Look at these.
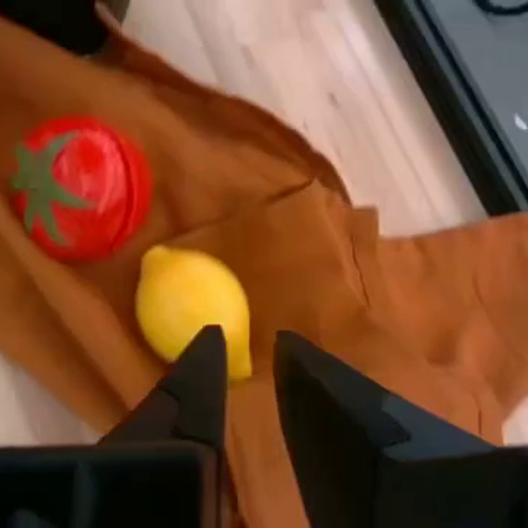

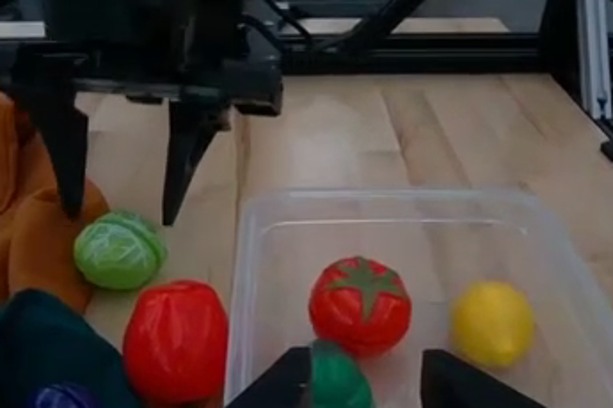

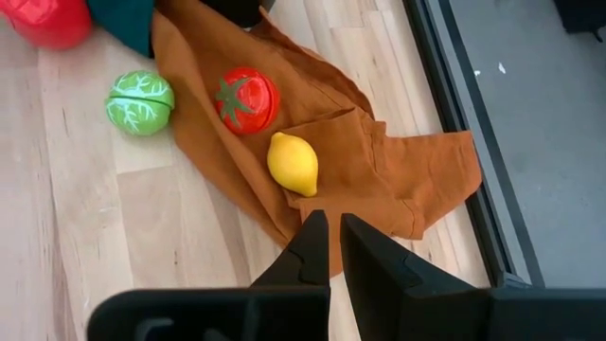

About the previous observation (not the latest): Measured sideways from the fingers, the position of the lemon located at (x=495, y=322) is 80 mm right.
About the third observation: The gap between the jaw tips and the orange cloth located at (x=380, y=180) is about 199 mm.
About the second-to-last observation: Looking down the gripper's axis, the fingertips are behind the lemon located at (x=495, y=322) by 171 mm.
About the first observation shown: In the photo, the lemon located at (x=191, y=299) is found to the left of the gripper.
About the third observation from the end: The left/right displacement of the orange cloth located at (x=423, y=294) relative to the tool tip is 102 mm right.
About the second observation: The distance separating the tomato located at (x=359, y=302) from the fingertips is 177 mm.
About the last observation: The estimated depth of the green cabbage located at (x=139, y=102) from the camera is 236 mm.
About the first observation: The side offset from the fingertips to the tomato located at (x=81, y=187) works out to 53 mm left.
